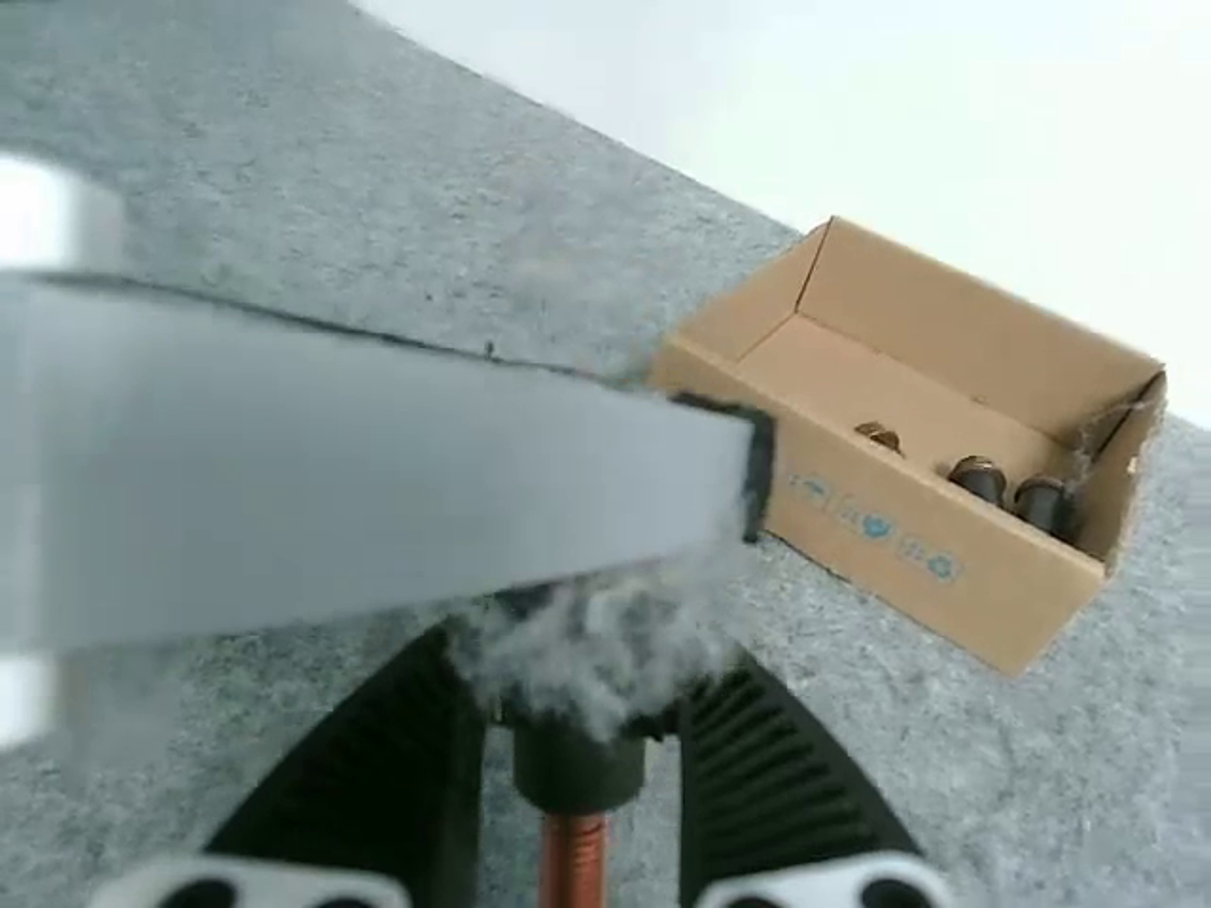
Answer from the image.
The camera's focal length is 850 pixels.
Input: the box at (890, 540), width
(Unit: centimetres) Leave out the unit.
Output: 15.4
Input: how far away is the black sleeve at (570, 759) from the camera in this shot
(Unit: centimetres) Leave out the unit.
Output: 11.0
